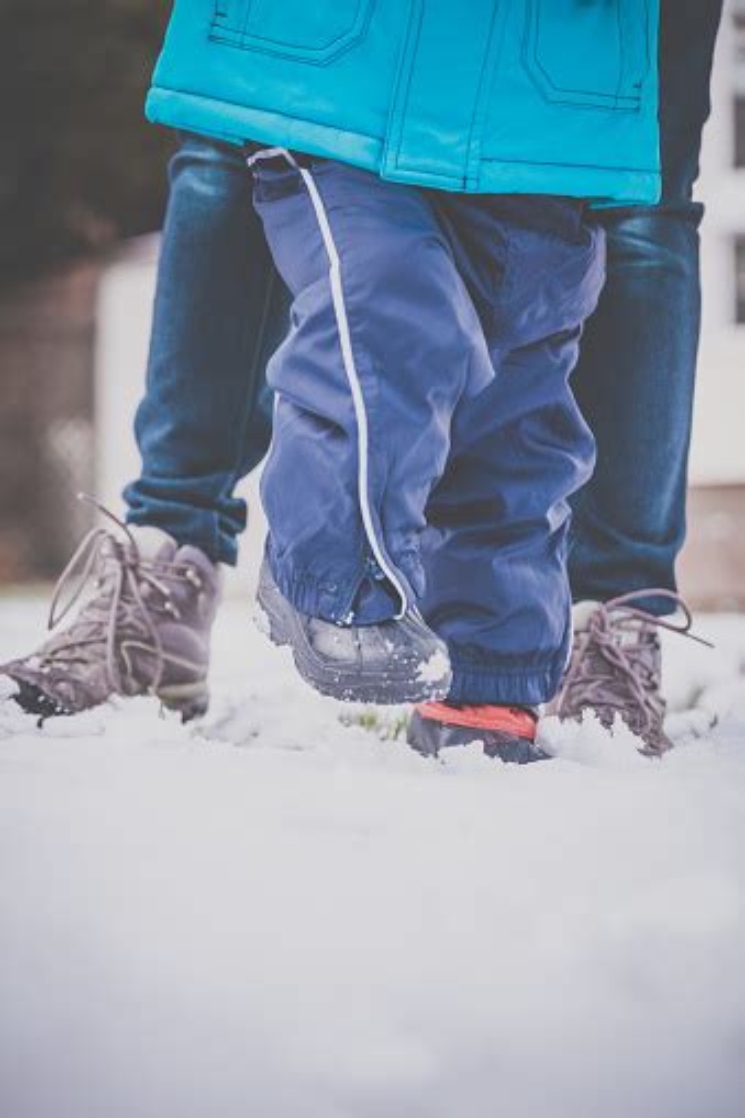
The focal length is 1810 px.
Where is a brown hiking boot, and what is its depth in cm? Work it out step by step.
Position in the image: (620, 666)
Edges: (627, 594), (640, 750)
Apparent size = √((640 - 627)² + (750 - 594)²) = 157 px
Physical size ≈ 13.1 cm
Distance = focal length · physical size / apparent size = 1810 · 13.1 / 157 = 151.0 cm
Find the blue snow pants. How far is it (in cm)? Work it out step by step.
Position in the image: (429, 411)
Edges: (390, 183), (473, 701)
Apparent size = √((473 - 390)² + (701 - 183)²) = 525 px
Physical size ≈ 36.9 cm
Distance = focal length · physical size / apparent size = 1810 · 36.9 / 525 = 127.2 cm
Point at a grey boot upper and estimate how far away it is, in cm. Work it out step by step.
Position in the image: (359, 653)
Edges: (260, 607), (449, 684)
Apparent size = √((449 - 260)² + (684 - 607)²) = 204 px
Physical size ≈ 14.0 cm
Distance = focal length · physical size / apparent size = 1810 · 14.0 / 204 = 124.2 cm
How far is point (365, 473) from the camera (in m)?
1.220
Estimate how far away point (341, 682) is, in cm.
124.5
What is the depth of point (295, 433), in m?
1.260
